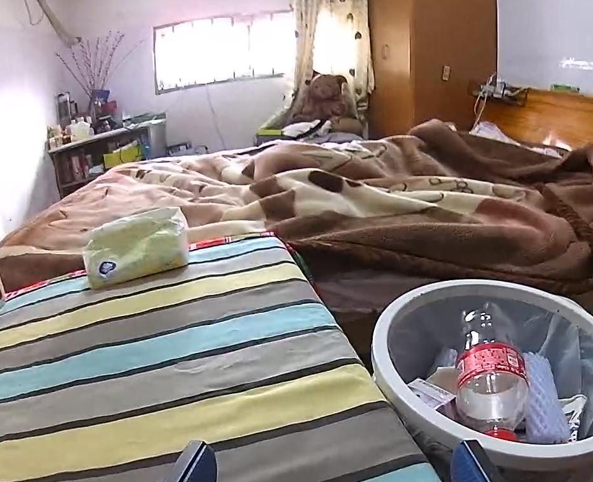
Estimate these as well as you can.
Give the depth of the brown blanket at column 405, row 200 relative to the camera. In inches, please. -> Looks like 32.2 inches.
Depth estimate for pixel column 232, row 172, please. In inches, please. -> Pixel column 232, row 172 sits about 48.1 inches away.
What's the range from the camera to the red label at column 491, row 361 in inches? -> About 10.0 inches.
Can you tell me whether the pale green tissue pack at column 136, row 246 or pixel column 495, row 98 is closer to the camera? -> The pale green tissue pack at column 136, row 246 is closer to the camera.
